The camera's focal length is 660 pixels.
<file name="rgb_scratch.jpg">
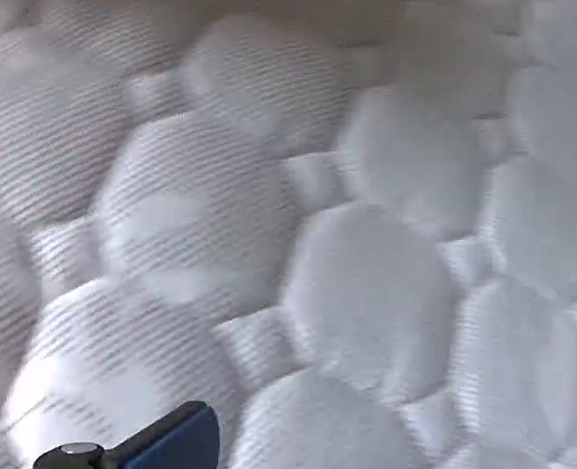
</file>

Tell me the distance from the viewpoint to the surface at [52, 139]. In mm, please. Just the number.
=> 217
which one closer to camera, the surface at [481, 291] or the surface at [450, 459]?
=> surface at [450, 459]
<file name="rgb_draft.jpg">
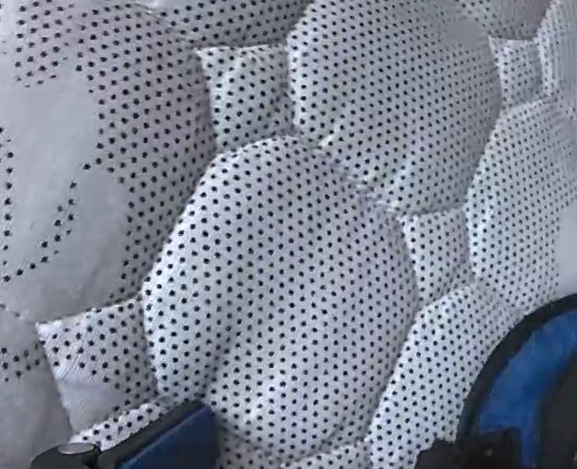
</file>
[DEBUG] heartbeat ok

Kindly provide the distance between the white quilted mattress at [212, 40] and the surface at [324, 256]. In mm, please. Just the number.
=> 60
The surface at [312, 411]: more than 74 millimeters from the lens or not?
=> yes
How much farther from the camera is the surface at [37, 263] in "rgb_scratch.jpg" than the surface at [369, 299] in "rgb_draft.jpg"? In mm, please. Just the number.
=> 29
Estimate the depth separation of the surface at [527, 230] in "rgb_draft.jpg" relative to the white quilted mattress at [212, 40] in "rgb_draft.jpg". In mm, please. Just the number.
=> 48
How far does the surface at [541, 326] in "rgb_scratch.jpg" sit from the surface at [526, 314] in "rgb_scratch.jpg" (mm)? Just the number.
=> 9
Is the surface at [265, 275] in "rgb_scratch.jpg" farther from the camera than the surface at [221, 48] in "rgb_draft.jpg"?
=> yes
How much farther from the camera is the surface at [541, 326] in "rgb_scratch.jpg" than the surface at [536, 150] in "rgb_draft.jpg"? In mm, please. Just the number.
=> 59
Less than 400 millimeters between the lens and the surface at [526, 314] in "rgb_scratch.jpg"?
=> yes
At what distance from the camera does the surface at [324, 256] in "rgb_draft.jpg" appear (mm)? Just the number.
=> 165
